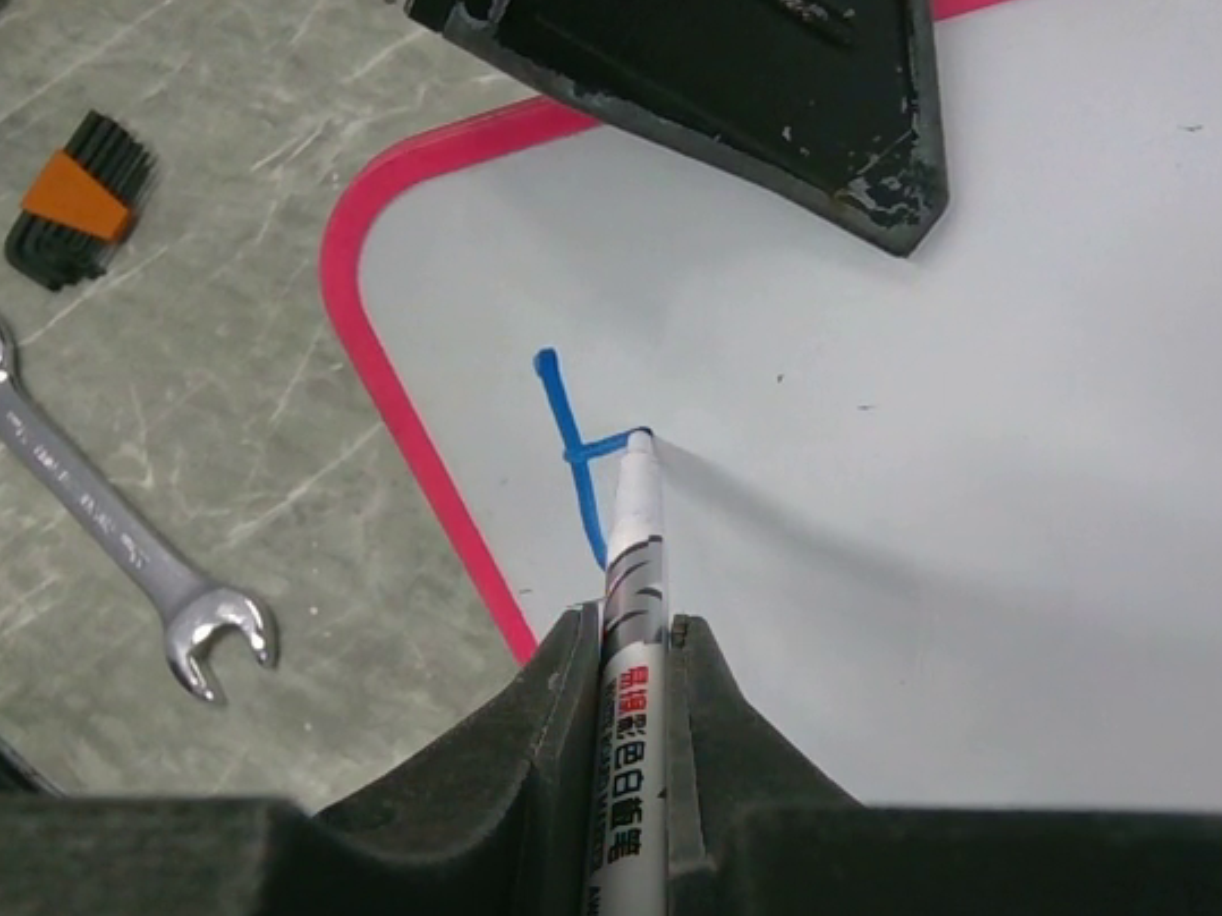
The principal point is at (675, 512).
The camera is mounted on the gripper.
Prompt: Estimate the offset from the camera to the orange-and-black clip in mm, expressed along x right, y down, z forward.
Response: -254, -138, 422

